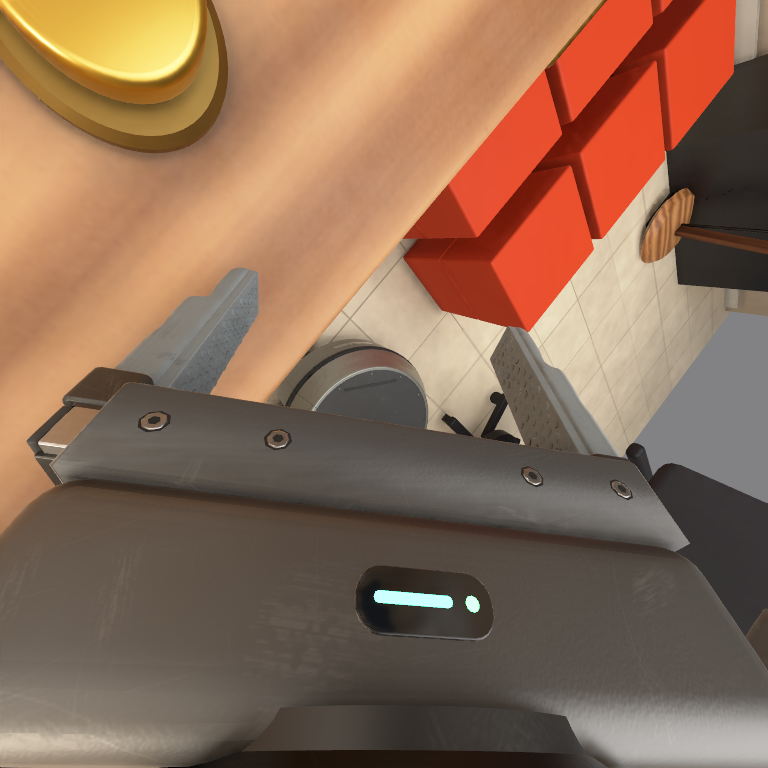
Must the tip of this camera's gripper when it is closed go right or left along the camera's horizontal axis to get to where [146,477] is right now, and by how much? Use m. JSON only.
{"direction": "left", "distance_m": 0.036}

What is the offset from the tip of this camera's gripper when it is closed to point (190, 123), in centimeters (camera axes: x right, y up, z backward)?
(-8.4, 8.4, 0.7)

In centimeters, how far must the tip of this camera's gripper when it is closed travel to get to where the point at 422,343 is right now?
128.1

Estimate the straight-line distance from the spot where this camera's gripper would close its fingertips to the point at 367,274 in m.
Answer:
0.083

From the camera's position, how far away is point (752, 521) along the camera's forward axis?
0.816 metres

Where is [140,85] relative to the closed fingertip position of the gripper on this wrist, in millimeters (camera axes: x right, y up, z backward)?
(-82, 71, 39)

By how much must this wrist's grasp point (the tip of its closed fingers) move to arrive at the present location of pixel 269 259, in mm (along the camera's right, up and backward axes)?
(-65, 41, -37)

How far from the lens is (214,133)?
15.6 centimetres

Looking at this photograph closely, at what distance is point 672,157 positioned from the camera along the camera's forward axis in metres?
1.799

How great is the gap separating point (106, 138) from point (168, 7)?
56 mm

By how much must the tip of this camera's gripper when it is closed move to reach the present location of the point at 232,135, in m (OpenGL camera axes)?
(-0.074, 0.091, -0.010)

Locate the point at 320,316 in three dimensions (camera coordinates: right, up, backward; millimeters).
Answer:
(-41, 44, -213)

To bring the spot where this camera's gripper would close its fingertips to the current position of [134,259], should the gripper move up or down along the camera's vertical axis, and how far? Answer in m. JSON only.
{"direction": "up", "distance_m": 0.030}

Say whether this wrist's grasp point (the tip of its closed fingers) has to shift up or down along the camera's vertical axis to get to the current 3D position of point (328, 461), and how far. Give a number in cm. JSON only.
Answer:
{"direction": "down", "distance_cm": 4.3}

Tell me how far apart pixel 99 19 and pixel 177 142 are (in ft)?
0.147

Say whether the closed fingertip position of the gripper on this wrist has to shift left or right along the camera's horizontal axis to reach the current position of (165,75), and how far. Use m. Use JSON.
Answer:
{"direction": "left", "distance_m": 0.075}

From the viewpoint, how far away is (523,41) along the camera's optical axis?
21.8cm

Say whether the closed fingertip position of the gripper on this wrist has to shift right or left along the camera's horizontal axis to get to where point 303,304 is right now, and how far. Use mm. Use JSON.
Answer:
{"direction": "left", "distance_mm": 50}

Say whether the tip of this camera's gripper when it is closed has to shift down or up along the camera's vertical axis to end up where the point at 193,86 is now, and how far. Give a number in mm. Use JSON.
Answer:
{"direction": "up", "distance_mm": 96}

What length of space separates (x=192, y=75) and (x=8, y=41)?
5.9 cm
